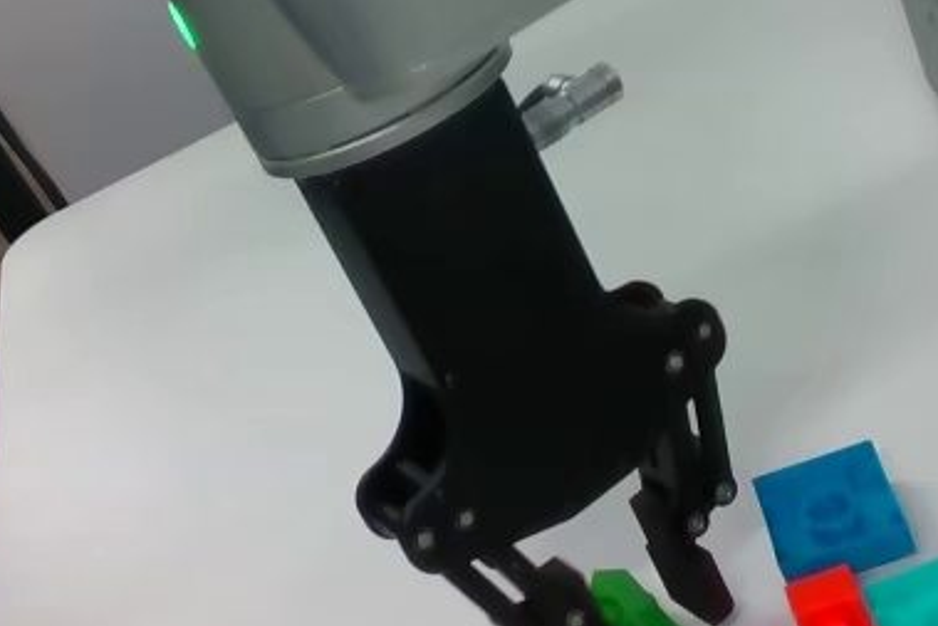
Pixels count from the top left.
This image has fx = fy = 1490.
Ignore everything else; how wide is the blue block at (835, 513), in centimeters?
Roughly 3.1 centimeters.
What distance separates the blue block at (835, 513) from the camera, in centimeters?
Roughly 36.6 centimeters.
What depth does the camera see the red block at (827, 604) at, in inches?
Roughly 13.4 inches.
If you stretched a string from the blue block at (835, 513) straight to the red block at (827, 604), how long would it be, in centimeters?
Roughly 3.1 centimeters.
